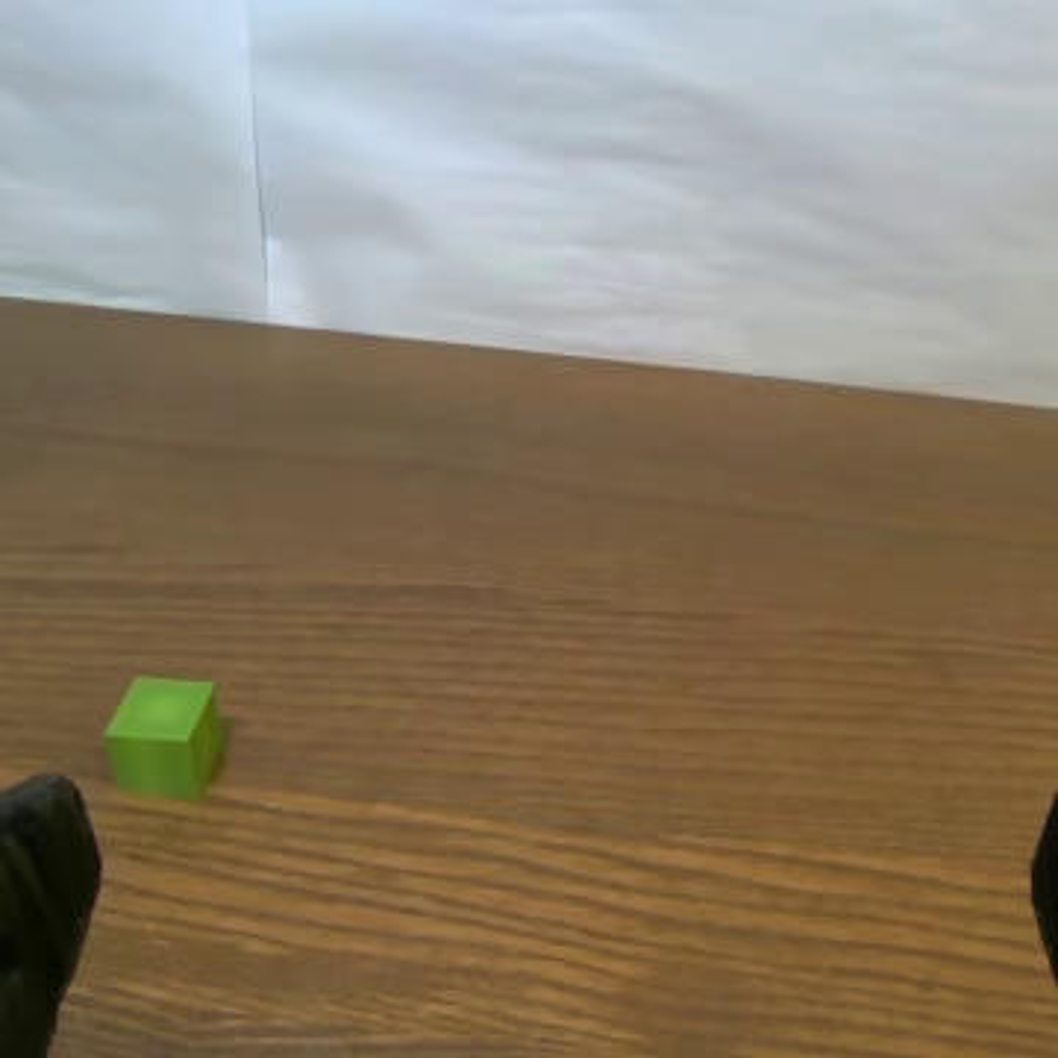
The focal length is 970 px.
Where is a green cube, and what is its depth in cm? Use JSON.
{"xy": [168, 730], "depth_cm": 30.1}
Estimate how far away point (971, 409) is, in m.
0.62
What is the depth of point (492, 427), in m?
0.54
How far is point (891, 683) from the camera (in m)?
0.39
